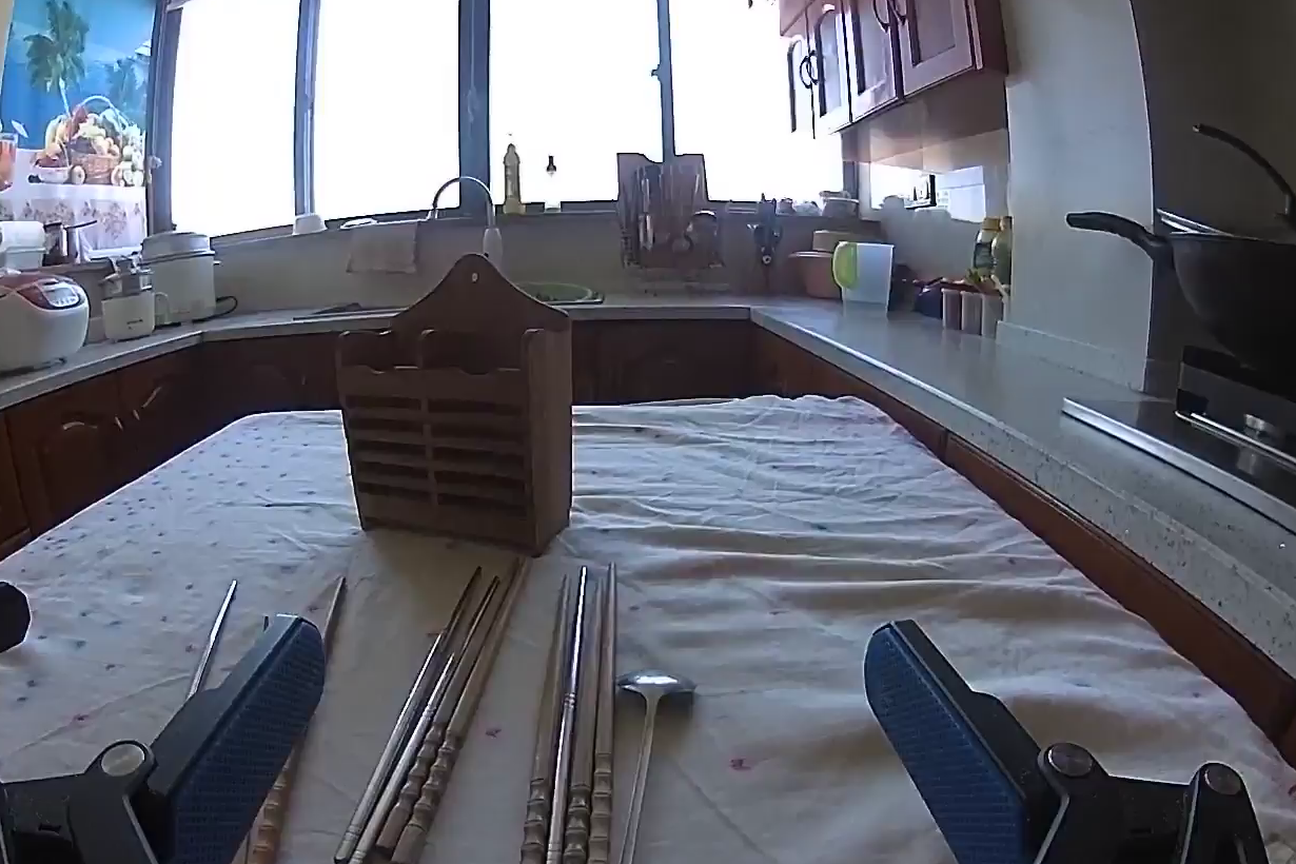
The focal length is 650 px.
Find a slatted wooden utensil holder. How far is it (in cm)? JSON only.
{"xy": [457, 401], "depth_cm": 38.9}
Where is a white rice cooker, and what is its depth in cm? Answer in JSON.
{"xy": [182, 263], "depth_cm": 170.1}
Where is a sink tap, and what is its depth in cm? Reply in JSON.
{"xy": [492, 235], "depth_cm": 182.8}
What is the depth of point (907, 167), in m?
1.64
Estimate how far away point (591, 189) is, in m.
2.08
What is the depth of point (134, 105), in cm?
180.4
